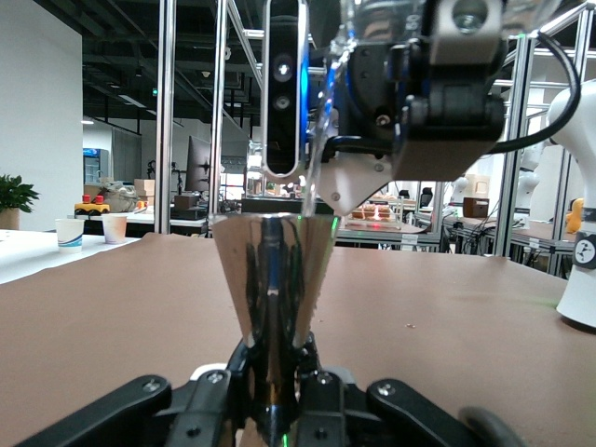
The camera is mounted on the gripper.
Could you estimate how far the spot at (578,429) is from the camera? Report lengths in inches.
12.2 in.
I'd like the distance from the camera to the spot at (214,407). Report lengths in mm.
96 mm.
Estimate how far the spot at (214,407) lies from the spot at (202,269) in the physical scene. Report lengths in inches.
28.7 in.
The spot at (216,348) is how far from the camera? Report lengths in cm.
41.9 cm.
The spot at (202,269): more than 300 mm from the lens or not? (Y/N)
Y.
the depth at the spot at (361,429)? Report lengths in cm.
10.7 cm.
